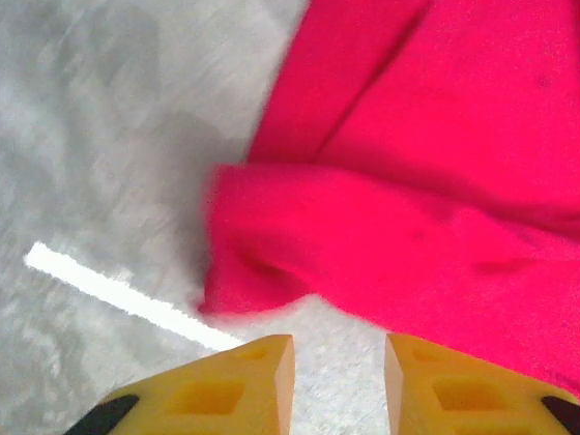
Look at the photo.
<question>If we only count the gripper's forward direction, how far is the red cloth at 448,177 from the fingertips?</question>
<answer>Roughly 116 millimeters</answer>
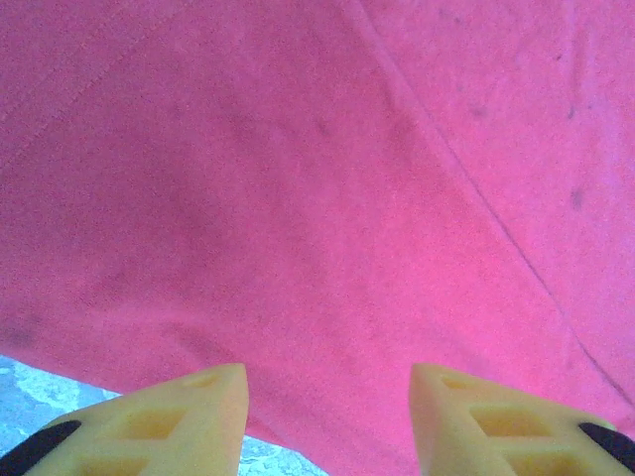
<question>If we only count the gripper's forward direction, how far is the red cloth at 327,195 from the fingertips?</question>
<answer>Roughly 63 millimeters</answer>
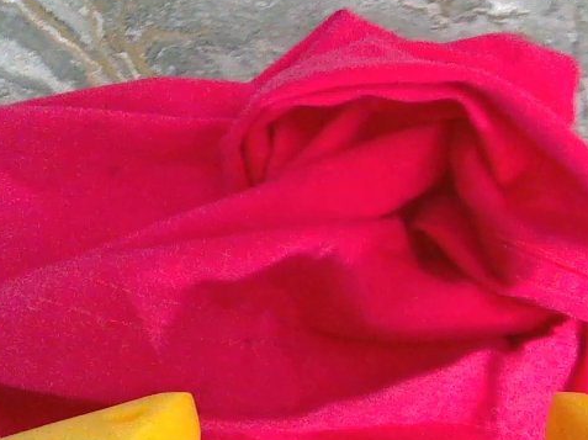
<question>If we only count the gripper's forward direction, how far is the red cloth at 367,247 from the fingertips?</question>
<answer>Roughly 39 millimeters</answer>
